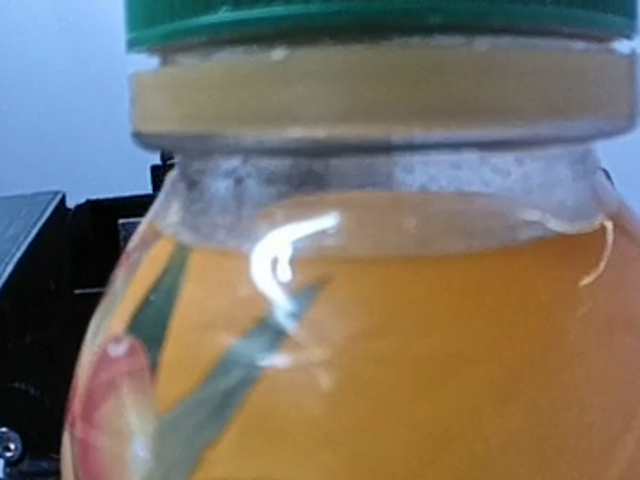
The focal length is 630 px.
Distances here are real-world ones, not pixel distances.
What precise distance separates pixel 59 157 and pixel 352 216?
0.53 m

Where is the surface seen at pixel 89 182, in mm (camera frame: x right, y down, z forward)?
(-198, -51, 517)

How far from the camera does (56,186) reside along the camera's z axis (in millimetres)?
521

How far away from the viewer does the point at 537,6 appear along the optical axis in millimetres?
48

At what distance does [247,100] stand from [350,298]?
0.061ft

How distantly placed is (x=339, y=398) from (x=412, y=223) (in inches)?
0.57

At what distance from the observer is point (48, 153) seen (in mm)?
517

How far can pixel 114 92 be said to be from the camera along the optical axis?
19.89 inches

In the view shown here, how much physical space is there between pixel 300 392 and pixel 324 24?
0.03 metres

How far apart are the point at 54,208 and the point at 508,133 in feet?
0.27

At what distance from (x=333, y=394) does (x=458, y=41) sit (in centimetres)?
2.9

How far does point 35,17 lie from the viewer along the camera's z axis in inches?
19.82

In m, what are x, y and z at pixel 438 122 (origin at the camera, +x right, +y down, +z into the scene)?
(0.009, -0.009, 0.049)

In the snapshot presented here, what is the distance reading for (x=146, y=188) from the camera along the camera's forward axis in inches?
20.21

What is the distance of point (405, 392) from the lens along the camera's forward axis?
0.148 feet

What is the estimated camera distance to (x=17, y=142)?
51.8 centimetres

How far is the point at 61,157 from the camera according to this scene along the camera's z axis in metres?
0.52

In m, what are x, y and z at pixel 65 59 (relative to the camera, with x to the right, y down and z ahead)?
(-0.222, -0.158, 0.506)
